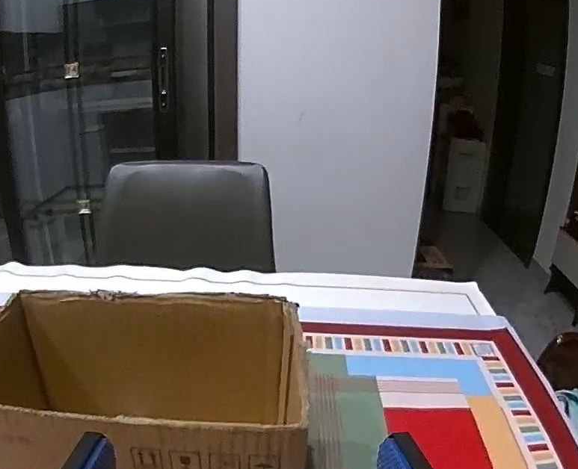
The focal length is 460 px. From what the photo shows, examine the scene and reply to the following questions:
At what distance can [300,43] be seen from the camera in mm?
1269

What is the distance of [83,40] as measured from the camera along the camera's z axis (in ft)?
4.451

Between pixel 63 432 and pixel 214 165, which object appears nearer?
pixel 63 432

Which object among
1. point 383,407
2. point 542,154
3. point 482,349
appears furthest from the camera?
point 542,154

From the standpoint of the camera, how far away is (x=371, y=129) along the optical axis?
1360mm

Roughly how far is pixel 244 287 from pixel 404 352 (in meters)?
0.259

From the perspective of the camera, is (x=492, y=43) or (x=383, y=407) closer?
(x=383, y=407)

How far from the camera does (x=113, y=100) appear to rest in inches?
56.79

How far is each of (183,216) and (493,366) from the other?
0.672 metres

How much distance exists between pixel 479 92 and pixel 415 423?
11.542 feet

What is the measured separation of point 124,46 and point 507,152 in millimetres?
2742

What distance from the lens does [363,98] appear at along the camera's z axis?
52.15 inches

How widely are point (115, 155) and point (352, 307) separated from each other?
3.896ft

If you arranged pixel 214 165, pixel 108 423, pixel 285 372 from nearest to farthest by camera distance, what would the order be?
pixel 108 423 < pixel 285 372 < pixel 214 165

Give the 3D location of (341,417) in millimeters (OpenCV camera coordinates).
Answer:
(54, 178, 427)

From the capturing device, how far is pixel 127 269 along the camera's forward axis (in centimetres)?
71.3

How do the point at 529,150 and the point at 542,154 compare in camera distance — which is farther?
the point at 529,150

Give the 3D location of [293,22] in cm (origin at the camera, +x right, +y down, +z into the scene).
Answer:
(2.4, -62.0, 124.5)

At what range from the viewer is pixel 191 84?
1.405 metres

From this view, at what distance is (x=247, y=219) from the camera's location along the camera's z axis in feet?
3.107

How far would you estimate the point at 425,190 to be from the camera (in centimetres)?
142.8

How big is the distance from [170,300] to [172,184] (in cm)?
65.4

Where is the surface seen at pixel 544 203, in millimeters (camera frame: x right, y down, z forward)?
(1533, -241, 2475)
